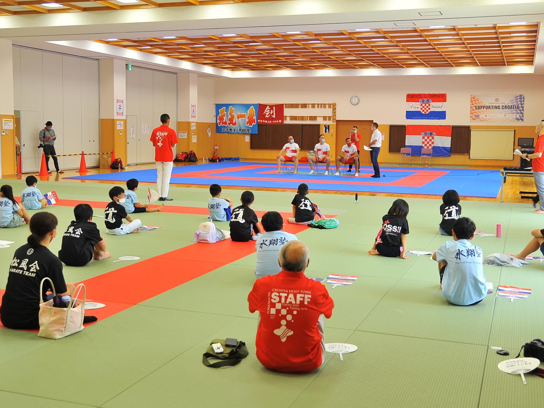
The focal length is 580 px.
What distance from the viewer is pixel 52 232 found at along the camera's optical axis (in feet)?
16.5

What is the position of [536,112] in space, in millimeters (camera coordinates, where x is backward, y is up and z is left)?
(-26944, 4247, -12304)

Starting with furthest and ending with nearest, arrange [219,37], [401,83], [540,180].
1. [401,83]
2. [219,37]
3. [540,180]

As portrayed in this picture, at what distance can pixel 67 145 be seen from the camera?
23.2m

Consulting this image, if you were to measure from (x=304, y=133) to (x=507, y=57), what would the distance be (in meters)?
11.1

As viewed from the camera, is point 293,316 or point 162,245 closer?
point 293,316

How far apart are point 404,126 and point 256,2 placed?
15.9 m

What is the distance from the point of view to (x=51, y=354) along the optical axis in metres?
4.55

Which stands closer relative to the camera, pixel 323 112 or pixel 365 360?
pixel 365 360

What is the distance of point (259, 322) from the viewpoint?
4272mm

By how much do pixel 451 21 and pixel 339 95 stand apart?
50.3 feet

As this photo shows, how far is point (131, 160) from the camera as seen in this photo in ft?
87.6

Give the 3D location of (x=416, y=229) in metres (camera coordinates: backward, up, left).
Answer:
(-10.45, -0.46, -2.60)

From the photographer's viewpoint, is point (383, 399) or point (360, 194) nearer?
point (383, 399)

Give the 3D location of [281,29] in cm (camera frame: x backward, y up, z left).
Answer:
(-1670, 507, -28)

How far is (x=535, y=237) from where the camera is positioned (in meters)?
7.51

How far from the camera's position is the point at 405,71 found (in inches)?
1110

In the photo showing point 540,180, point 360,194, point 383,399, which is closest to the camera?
point 383,399

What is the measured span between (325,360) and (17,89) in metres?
19.7

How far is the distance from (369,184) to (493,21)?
6047mm

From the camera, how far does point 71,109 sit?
2325cm

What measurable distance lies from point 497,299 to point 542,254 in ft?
7.12

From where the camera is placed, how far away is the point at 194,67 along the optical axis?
2769 cm
